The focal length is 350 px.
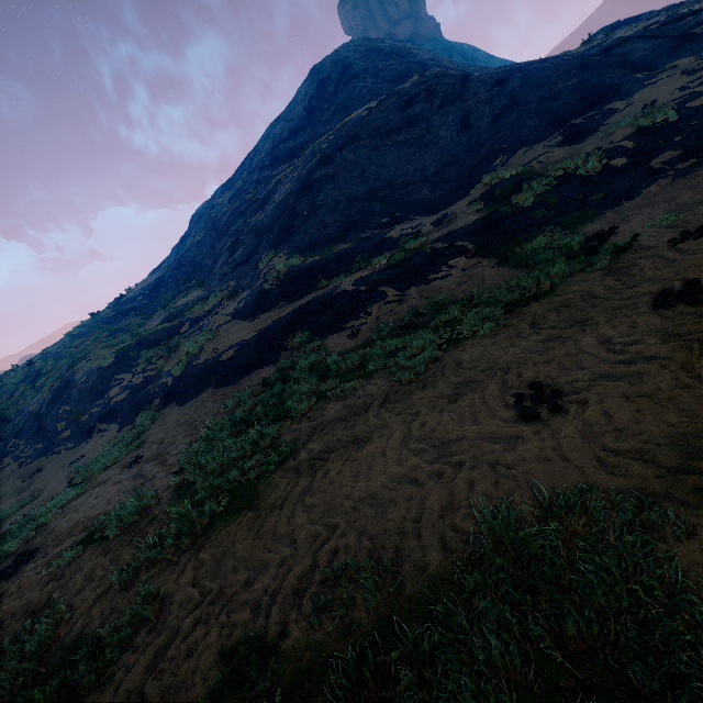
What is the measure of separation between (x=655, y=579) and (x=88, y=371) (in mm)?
22995

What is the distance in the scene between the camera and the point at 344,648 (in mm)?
2367

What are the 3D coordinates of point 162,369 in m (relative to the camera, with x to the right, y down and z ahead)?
(-8.49, 0.81, 15.76)

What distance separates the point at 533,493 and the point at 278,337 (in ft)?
34.6

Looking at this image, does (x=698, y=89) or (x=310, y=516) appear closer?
(x=310, y=516)

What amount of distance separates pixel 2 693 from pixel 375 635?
3899mm

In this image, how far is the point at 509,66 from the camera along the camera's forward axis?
20000 mm

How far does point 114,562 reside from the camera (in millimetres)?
4980

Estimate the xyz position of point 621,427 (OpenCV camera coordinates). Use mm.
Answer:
(2294, 649, 2990)

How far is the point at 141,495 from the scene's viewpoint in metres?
6.45

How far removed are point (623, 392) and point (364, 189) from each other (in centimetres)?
1740

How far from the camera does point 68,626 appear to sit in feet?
13.3

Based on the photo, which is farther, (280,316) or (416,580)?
(280,316)

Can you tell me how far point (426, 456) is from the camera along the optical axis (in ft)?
12.8

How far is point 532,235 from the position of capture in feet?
35.0

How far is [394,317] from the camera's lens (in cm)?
1030

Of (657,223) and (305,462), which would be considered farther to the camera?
(657,223)

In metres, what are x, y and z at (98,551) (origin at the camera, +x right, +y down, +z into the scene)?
(-3.98, 3.15, 5.53)

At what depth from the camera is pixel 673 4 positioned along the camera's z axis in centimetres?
2278

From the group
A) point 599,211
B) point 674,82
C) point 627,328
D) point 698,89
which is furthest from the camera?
point 674,82

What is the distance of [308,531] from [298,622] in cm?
94

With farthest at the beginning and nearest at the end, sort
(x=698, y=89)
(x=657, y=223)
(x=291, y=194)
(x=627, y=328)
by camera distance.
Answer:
1. (x=291, y=194)
2. (x=698, y=89)
3. (x=657, y=223)
4. (x=627, y=328)

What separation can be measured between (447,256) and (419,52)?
33.8 m
